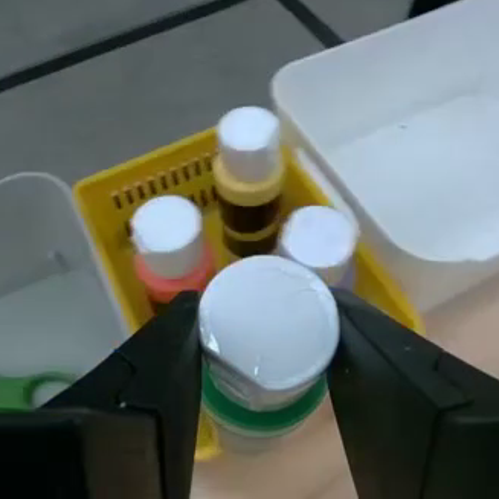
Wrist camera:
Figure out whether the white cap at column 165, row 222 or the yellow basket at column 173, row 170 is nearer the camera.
the white cap
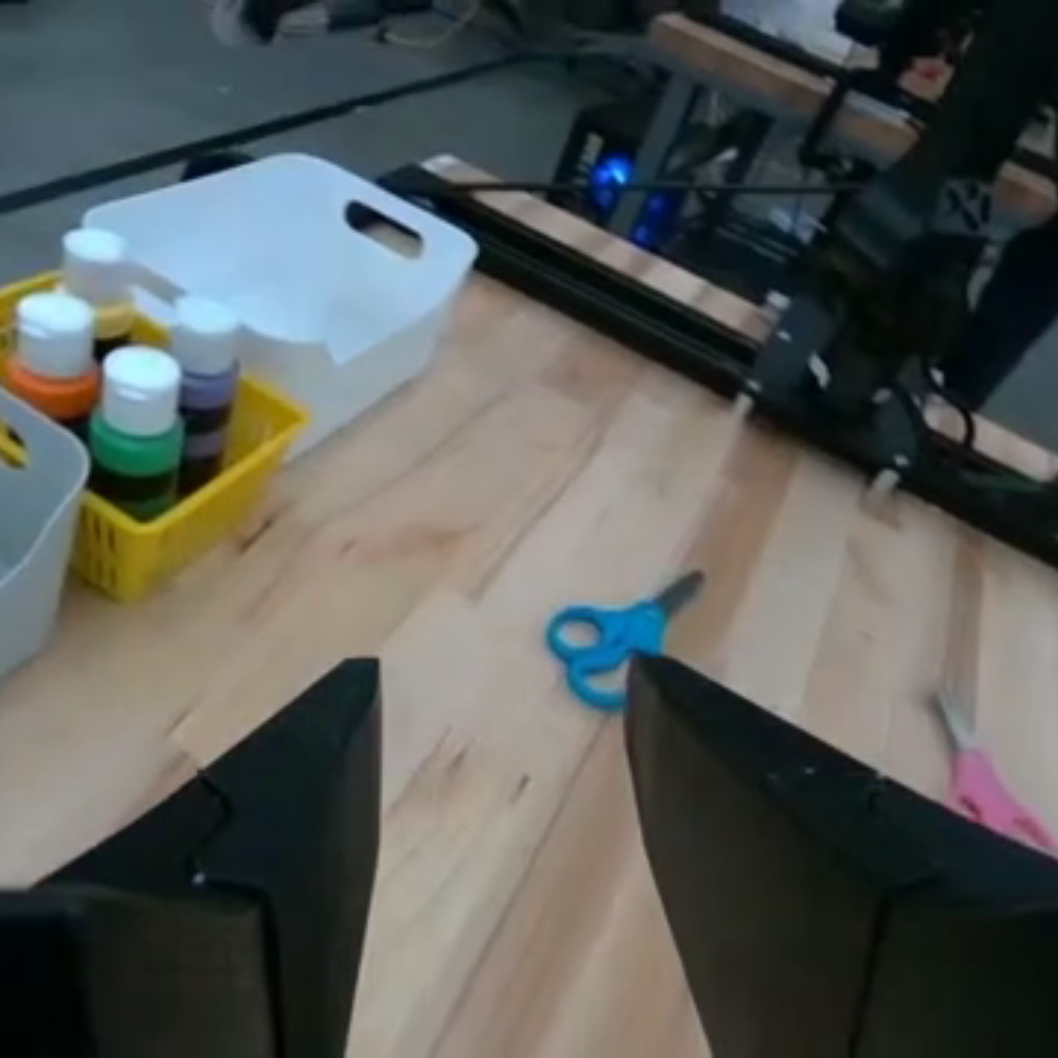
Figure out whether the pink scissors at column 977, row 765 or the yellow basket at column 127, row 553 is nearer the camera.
the yellow basket
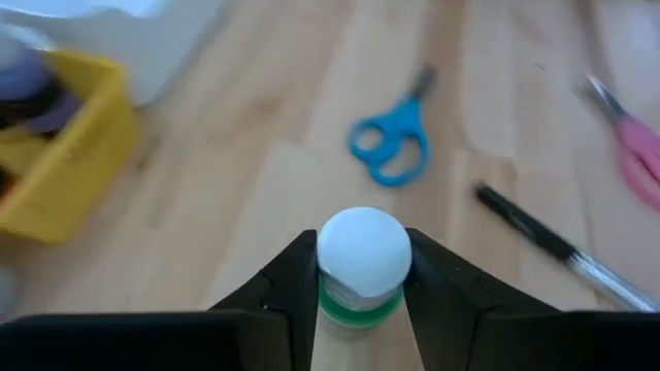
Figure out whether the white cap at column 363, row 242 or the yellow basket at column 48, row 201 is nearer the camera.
the white cap
